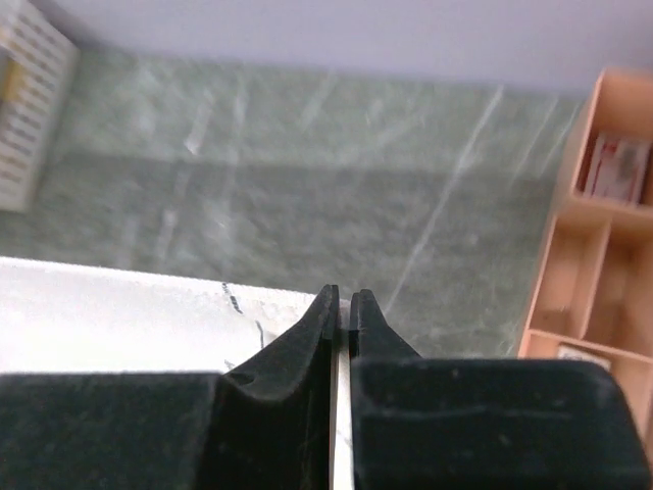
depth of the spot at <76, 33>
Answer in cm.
48.7 centimeters
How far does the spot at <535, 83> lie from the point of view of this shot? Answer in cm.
34.7 centimeters
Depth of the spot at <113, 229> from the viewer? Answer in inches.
17.5 inches
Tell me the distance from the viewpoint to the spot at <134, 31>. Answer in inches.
17.7 inches
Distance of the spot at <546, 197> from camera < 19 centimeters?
No
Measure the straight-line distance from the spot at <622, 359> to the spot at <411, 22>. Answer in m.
0.268 meters
